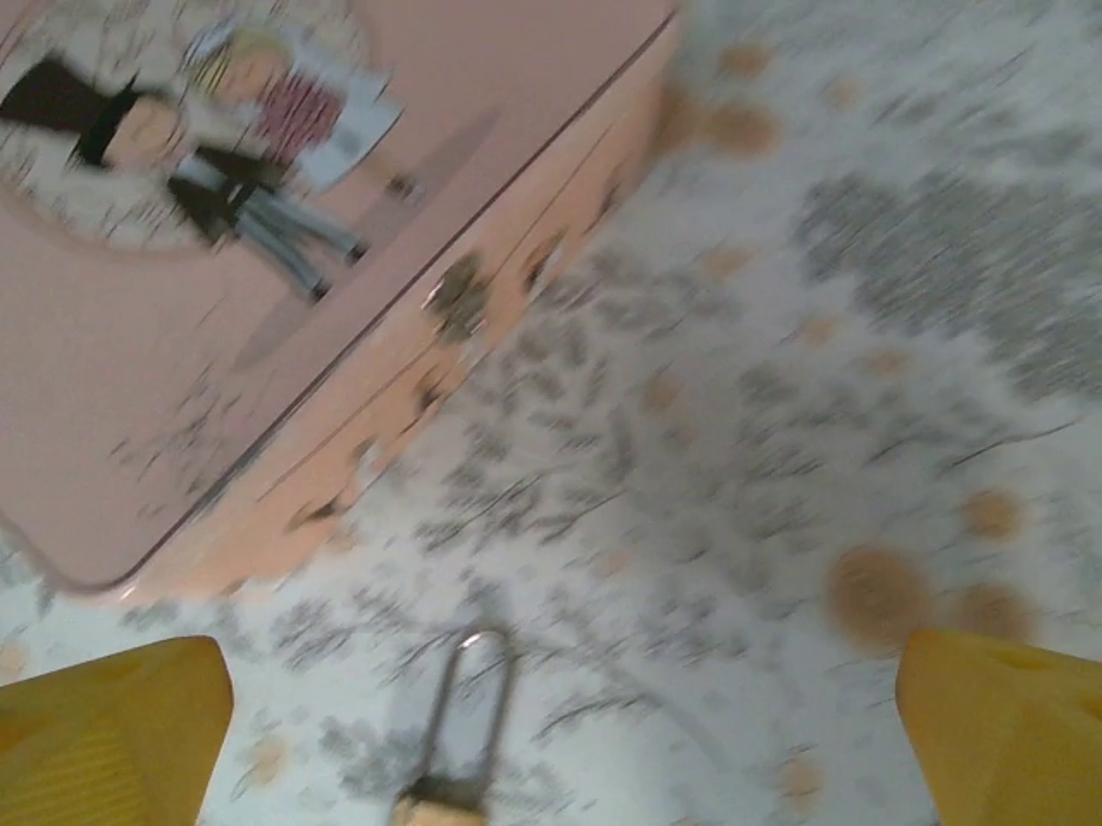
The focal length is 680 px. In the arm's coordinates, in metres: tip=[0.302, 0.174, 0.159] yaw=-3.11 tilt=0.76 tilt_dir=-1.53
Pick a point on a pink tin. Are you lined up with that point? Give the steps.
Pink tin: at (207, 310)
Going straight down, the gripper lands at: (567, 651)
Offset right in the picture ≈ -0.093 m
Offset up in the picture ≈ 0.088 m
Picture right, in the arm's axes = (cos(yaw), sin(yaw)) = (cos(-3.11), sin(-3.11)) = (-1.000, -0.032)
Picture up, in the arm's axes = (-sin(yaw), cos(yaw)) = (0.032, -1.000)
Move = offset right · picture right + offset up · picture up = -0.093 · (-1.000, -0.032) + 0.088 · (0.032, -1.000) = (0.096, -0.085) m
Goal = tip + move = (0.302, 0.174) + (0.096, -0.085) = (0.398, 0.089) m
Distance to move = √(0.096² + (-0.085)²) = 0.128 m
Lined up (within 0.02 m)? 0.128 ≥ 0.02, so no
